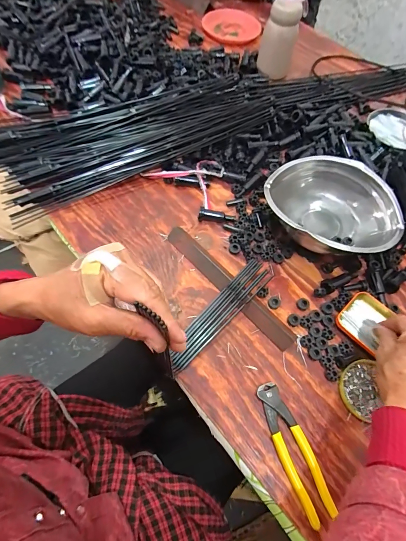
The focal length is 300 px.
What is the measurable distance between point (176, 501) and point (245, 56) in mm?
1000

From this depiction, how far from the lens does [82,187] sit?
1.837 ft

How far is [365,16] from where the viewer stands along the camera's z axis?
168.4 cm

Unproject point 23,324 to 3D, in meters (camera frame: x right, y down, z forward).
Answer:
(-0.176, 0.054, 0.292)

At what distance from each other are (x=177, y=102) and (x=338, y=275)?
467 millimetres

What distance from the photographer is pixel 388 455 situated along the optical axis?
0.929ft

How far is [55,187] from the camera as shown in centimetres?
55.0

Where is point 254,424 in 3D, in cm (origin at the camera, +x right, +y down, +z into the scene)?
(6.8, 20.7, 39.4)

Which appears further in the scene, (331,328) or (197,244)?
(197,244)

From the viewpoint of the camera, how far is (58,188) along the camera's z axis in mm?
551

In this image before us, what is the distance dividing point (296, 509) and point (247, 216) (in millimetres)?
438

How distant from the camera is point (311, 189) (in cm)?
56.6

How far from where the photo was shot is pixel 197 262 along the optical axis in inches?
20.13

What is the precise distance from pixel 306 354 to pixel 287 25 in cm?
75.9

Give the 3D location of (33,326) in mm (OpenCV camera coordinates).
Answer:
(-171, 58, 302)

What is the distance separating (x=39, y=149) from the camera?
592 millimetres

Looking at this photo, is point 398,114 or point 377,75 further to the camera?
point 377,75

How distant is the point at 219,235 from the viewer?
54.5cm

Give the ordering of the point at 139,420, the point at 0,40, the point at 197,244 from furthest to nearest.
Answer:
the point at 0,40, the point at 139,420, the point at 197,244

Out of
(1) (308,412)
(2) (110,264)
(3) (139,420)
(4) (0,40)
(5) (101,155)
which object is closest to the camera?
(2) (110,264)

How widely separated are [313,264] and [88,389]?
50.2cm

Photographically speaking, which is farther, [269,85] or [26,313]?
[269,85]

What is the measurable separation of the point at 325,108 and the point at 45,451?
35.00 inches
